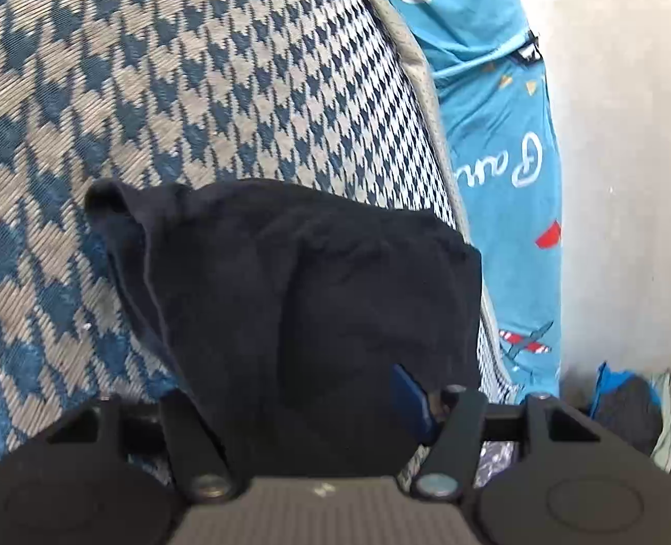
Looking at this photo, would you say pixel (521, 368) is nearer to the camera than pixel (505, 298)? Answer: No
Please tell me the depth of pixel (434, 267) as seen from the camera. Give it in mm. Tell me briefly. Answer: Looking through the camera, pixel (434, 267) is about 331 millimeters away.
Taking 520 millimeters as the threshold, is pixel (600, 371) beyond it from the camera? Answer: Yes
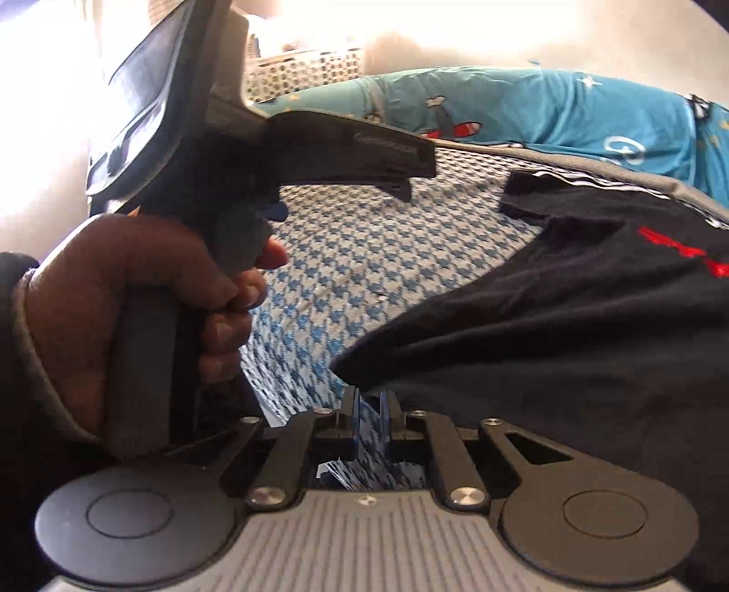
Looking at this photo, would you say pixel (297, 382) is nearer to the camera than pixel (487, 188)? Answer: Yes
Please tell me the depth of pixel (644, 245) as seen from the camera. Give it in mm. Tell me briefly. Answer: Looking through the camera, pixel (644, 245) is about 268 millimeters away.
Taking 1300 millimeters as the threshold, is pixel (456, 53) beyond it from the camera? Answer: No
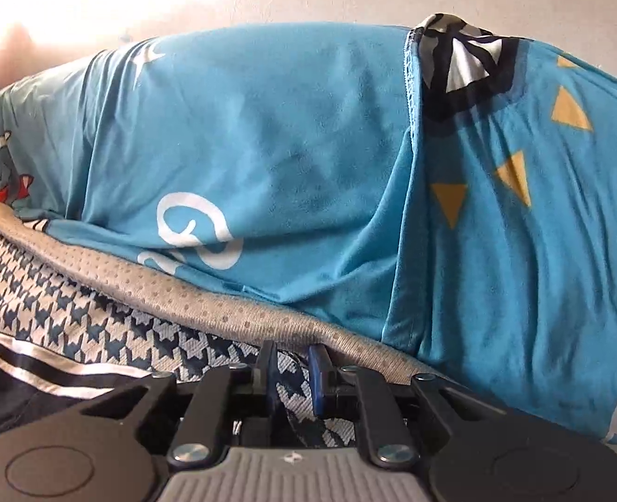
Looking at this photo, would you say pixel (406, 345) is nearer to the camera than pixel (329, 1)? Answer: Yes
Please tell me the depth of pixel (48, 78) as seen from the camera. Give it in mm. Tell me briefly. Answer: Looking through the camera, pixel (48, 78) is about 272 millimeters away.
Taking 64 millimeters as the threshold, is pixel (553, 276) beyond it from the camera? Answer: Yes
